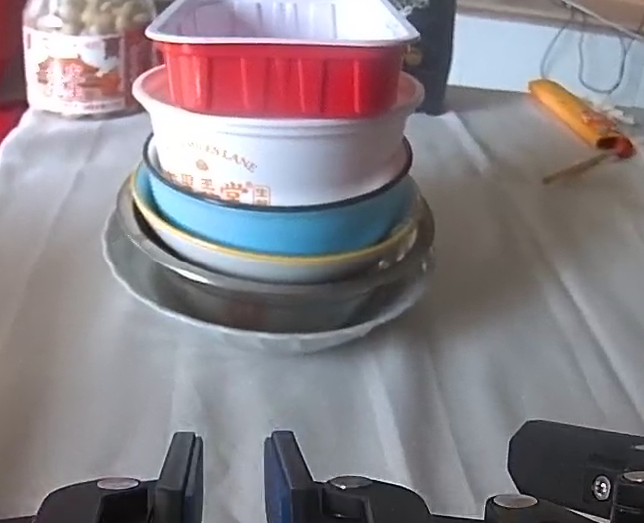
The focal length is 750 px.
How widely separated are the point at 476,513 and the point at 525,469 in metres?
0.16

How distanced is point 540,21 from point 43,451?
189.9 cm

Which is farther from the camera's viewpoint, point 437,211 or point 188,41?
point 437,211

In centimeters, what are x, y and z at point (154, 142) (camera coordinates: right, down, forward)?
(-8.4, -6.0, 36.6)

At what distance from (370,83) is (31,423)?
22.0 cm

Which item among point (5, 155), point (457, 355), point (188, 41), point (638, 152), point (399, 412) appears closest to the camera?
point (188, 41)

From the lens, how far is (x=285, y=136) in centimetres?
31.6

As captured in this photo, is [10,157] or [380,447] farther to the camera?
[10,157]

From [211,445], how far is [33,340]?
11.8cm

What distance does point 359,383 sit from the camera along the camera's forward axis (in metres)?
0.38

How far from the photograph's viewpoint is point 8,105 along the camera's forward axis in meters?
1.48

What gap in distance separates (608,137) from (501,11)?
1333 mm

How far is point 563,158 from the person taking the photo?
666 millimetres

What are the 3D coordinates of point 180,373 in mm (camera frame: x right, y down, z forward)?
(-72, 57, 373)

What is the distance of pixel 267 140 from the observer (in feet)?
1.04

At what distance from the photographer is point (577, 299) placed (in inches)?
18.73

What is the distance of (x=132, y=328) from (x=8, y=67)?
1209mm

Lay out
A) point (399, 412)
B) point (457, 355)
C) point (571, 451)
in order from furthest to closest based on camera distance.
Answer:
point (457, 355), point (399, 412), point (571, 451)

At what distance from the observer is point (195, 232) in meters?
0.35

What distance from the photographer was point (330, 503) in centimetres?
10.4

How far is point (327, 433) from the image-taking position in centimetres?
35.2

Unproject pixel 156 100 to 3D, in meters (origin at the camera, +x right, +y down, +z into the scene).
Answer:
(-0.074, -0.073, 0.326)

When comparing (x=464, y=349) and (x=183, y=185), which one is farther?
(x=464, y=349)
